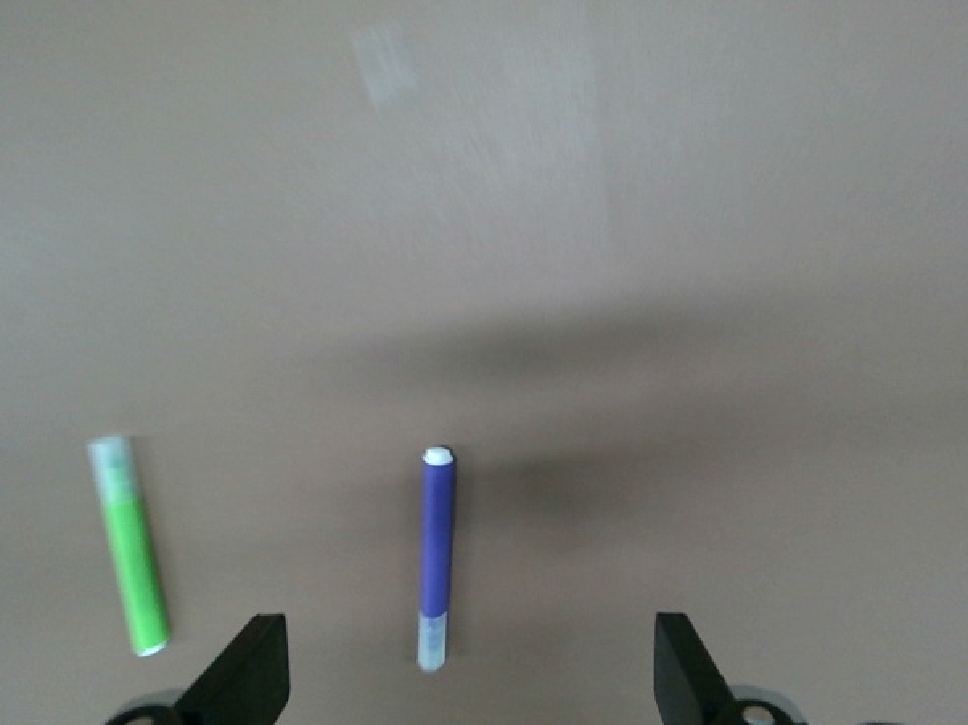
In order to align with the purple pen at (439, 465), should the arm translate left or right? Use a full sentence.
In this image, the purple pen at (439, 465) sits on the gripper's left.

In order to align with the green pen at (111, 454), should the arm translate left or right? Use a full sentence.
In this image, the green pen at (111, 454) sits on the gripper's left.

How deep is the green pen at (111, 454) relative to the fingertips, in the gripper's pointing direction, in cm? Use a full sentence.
Looking down the gripper's axis, the fingertips are behind the green pen at (111, 454) by 16.8 centimetres.

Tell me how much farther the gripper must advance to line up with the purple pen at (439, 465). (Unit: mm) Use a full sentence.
Counting only the direction the gripper points, the purple pen at (439, 465) is ahead of the jaw tips by 157 millimetres.

